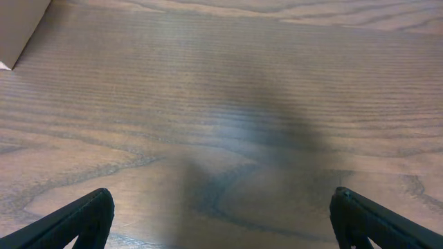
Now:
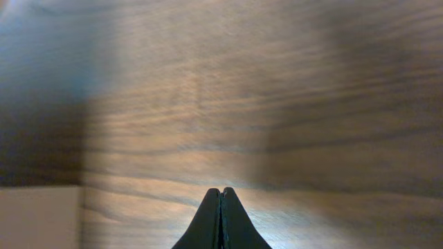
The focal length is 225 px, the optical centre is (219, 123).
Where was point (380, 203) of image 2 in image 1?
[230, 11]
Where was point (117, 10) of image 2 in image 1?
out of view
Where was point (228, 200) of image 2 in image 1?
on the gripper
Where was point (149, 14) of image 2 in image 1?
out of view
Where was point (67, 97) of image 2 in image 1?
out of view
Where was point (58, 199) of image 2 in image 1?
out of view
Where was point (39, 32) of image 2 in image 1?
out of view
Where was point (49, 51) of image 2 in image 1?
out of view
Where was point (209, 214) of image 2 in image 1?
on the gripper
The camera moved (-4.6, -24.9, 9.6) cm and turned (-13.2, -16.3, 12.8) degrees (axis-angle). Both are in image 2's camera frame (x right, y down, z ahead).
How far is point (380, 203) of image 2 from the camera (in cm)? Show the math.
Match in image 1: (230, 11)
Lens distortion: small
Corrected for the turn = (230, 11) rotated by (13.2, 16.3, -12.8) degrees = (266, -78)
Parallax in y = -78 - 203 = -281 px
Pixels from centre = -78 - 123 = -201 px
Depth = (focal length × move down - pixels from centre × move ahead) / parallax = (225 × (-24.9) - (-201) × 9.6) / (-281) = (-5602.5 - (-1929.6)) / (-281) = -3672.9 / (-281) = 13.1 cm
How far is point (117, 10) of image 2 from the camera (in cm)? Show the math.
Match in image 1: out of view, so can't triangulate
Estimated depth ≈ 22.8 cm
